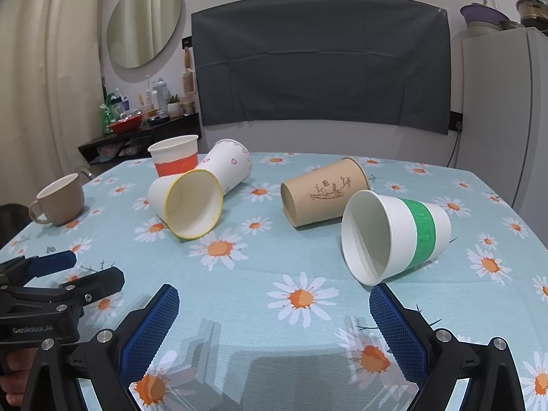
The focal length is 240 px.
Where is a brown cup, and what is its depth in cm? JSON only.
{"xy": [324, 196], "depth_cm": 23.8}
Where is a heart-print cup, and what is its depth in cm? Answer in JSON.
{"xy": [229, 165], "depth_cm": 32.4}
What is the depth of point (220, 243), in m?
0.249
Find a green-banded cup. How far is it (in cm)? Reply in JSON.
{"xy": [394, 234], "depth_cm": 14.8}
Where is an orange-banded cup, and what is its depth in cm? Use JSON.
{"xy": [175, 160], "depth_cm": 29.8}
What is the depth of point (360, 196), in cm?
18.5
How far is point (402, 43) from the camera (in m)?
0.651
